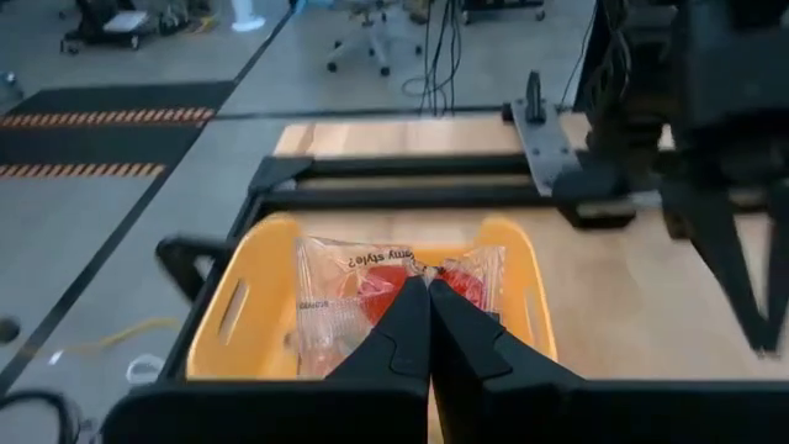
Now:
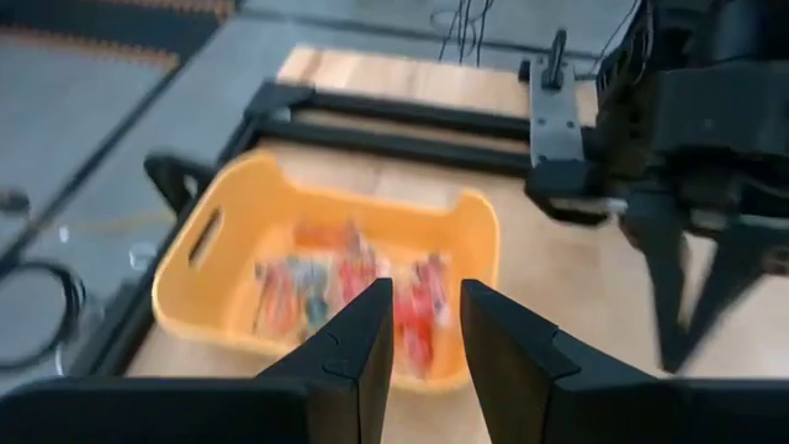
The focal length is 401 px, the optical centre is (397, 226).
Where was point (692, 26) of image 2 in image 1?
[661, 39]
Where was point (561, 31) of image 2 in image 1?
[533, 73]
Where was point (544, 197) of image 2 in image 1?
[572, 207]
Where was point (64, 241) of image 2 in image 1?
[54, 362]
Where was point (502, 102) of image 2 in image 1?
[493, 144]
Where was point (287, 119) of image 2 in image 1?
[293, 189]
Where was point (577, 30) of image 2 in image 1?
hidden
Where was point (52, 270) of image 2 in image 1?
[44, 398]
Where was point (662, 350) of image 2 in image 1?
[740, 332]
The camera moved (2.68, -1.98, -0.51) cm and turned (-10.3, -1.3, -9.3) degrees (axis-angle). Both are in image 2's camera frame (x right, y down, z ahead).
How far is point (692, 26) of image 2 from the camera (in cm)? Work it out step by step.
Same point in image 1: (661, 39)
Lens distortion: small
Without the rotation = (661, 39) rotated by (10.3, 1.3, 9.3) degrees = (738, -8)
Disparity in x = 738 - 692 = 46 px
Pixels from centre = 738 - 397 = 341 px
Depth = (focal length * move right - pixels from centre * move ahead) / disparity = (401 * 2.68 - 341 * (-0.51)) / 46 = (1074.68 - (-173.91)) / 46 = 1248.59 / 46 = 27.1 cm
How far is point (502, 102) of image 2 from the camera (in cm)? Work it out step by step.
Same point in image 1: (493, 144)
Lens distortion: small
Without the rotation = (493, 144) rotated by (10.3, 1.3, 9.3) degrees = (527, 84)
Disparity in x = 527 - 502 = 25 px
Pixels from centre = 527 - 397 = 130 px
Depth = (focal length * move right - pixels from centre * move ahead) / disparity = (401 * 2.68 - 130 * (-0.51)) / 25 = (1074.68 - (-66.3)) / 25 = 1140.98 / 25 = 45.6 cm
